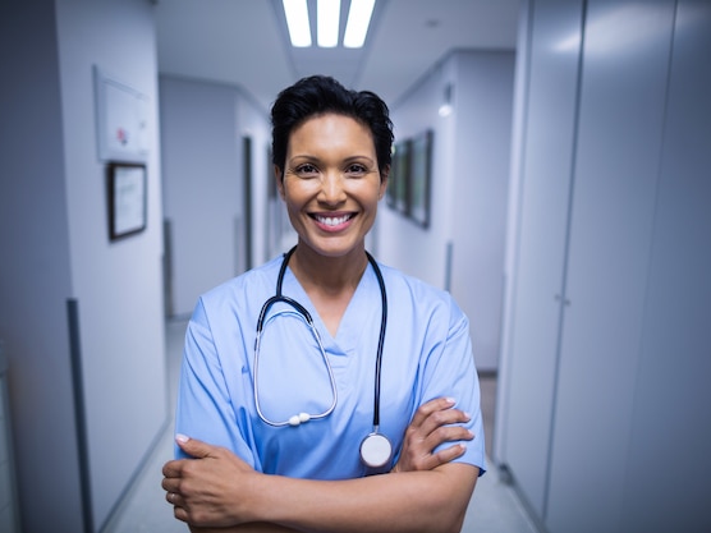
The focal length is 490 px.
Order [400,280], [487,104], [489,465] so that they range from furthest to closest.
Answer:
[487,104], [489,465], [400,280]

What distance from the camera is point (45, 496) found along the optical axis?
1684mm

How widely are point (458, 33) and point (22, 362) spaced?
2733 mm

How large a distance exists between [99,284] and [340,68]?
276 cm

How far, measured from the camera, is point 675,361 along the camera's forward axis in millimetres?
1132

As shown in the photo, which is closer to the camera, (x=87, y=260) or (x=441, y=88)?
(x=87, y=260)

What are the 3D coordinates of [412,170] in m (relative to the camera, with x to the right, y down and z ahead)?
(0.56, -0.94, 4.79)

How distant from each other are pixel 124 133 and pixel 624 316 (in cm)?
191

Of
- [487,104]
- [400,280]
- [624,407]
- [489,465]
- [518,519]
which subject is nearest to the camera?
[400,280]

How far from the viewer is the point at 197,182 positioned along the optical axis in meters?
4.42

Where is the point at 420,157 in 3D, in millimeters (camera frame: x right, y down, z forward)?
(579, -978, 4393)

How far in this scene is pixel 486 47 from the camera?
320 centimetres

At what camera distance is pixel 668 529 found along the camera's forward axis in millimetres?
1147

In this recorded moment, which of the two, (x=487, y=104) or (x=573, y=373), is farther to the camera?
(x=487, y=104)

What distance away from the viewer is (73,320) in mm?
1583

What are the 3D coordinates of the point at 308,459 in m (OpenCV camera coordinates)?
(-0.09, 0.36, 0.90)

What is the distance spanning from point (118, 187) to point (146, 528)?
1.33 m

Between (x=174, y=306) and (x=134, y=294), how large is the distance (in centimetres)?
247

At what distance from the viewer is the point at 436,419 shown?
2.85 ft

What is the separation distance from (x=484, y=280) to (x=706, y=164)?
96.1 inches

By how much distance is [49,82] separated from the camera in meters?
1.48

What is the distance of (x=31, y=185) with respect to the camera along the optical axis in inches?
60.1

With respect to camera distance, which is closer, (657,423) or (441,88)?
(657,423)
